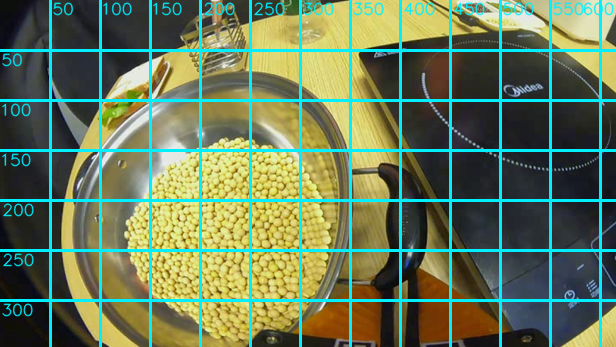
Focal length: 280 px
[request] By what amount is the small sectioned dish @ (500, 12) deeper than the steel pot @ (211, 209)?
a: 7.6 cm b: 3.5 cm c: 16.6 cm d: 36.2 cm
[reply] a
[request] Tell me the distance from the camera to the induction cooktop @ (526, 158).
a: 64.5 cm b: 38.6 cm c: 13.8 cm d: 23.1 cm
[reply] c
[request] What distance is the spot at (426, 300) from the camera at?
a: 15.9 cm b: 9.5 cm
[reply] b
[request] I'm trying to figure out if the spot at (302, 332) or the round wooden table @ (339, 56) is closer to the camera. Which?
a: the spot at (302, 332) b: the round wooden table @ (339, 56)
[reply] a
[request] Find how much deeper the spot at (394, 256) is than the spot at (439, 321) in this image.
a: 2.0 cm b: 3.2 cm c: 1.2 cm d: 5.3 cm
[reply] b
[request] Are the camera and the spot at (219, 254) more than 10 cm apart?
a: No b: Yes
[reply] b
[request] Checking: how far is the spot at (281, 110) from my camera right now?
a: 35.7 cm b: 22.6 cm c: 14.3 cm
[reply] b
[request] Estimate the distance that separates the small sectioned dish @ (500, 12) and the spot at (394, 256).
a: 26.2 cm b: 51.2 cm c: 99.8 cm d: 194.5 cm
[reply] b
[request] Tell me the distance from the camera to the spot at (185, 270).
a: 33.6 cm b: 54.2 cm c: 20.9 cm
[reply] c
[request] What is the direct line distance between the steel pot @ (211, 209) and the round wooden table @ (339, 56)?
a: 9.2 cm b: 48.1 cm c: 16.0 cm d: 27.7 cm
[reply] d
